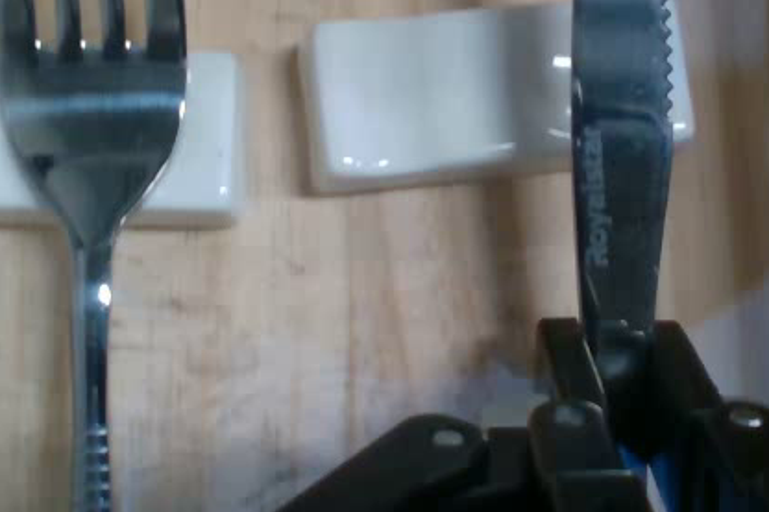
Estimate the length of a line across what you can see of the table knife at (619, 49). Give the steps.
Physical size: about 1.5 cm
Opposite edges: (572, 49), (670, 49)
Size in the image = 670 - 572 = 98 px
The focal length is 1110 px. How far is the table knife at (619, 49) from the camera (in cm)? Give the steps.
Distance = focal length * physical size / size in the image = 1110 * 1.5 / 98 = 17.0 cm
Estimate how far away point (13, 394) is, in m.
0.215
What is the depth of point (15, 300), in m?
0.218
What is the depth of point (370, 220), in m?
0.229
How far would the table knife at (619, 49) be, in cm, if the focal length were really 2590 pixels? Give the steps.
Distance = focal length * physical size / size in the image = 2590 * 1.5 / 98 = 39.6 cm
